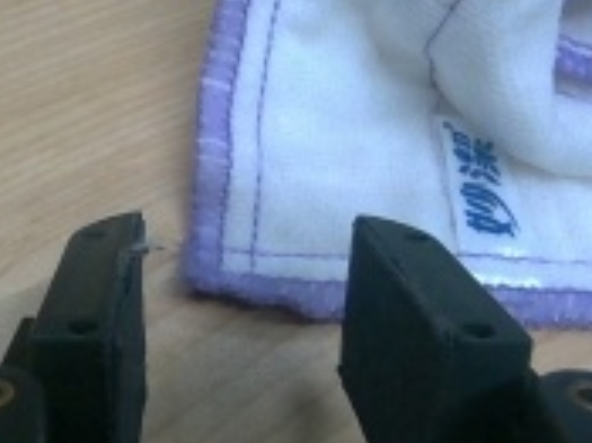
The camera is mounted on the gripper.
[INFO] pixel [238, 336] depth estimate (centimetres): 12
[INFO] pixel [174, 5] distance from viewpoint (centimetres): 16
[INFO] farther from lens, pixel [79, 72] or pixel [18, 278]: pixel [79, 72]
